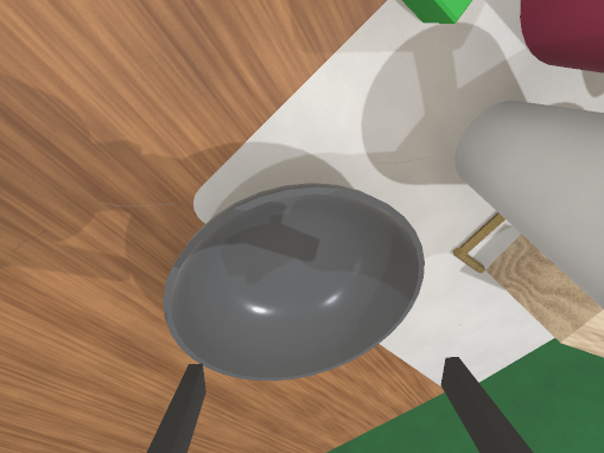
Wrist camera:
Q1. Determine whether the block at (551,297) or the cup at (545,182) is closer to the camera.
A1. the cup

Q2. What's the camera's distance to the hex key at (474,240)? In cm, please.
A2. 20.1 cm

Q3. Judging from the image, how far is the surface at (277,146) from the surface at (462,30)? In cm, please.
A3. 9.3 cm

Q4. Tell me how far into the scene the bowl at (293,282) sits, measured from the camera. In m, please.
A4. 0.190 m

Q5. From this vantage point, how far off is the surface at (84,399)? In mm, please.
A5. 215 mm

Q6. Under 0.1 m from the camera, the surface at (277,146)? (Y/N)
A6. N

